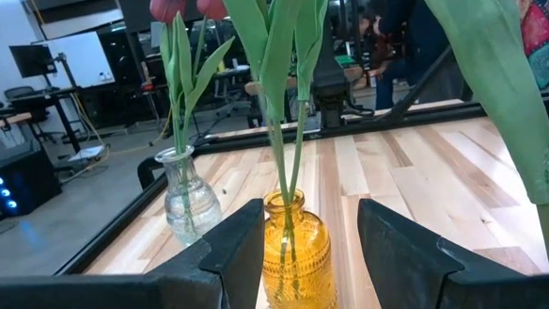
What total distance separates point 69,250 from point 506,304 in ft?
8.65

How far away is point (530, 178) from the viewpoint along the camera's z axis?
0.328 ft

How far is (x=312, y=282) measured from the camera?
23.7cm

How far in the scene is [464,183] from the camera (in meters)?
0.44

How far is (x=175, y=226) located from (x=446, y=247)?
38.8 cm

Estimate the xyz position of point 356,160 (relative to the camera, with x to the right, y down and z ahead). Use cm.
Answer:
(16.1, 1.2, 59.0)

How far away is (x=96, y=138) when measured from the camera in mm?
4962

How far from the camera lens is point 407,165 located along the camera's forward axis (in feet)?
1.74

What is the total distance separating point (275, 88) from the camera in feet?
0.56

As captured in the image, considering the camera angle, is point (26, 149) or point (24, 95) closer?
point (26, 149)

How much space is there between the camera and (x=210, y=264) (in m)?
0.06

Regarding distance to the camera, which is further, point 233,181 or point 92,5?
point 92,5

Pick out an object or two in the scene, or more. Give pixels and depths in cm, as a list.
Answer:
- large green leaf [506,73]: 9.2 cm
- yellow vase [294,262]: 22.9 cm

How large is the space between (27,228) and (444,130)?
3.23 meters

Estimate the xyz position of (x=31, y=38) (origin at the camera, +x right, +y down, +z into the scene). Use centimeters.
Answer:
(-360.4, -172.0, 462.2)

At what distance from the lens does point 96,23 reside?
191.77 inches

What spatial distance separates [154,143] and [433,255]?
184.44 inches

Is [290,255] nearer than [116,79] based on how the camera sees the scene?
Yes
